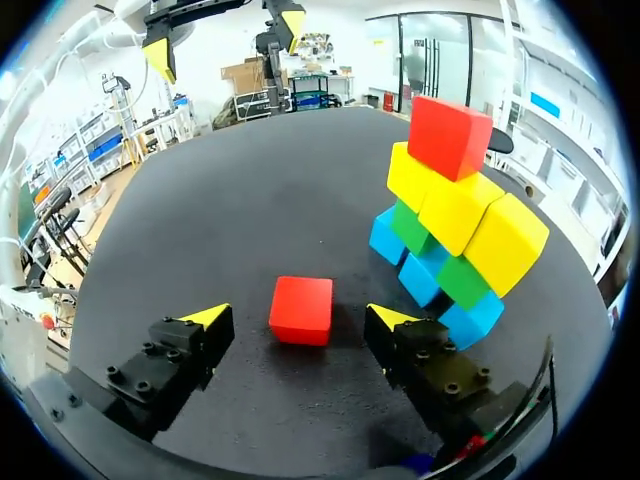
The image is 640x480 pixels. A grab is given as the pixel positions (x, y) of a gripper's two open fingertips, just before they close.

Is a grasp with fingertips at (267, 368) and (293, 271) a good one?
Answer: Yes

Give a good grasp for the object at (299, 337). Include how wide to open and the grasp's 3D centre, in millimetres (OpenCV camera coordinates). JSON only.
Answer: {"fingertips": [[262, 316], [346, 318]], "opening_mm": 50, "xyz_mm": [-1, 51, 118]}

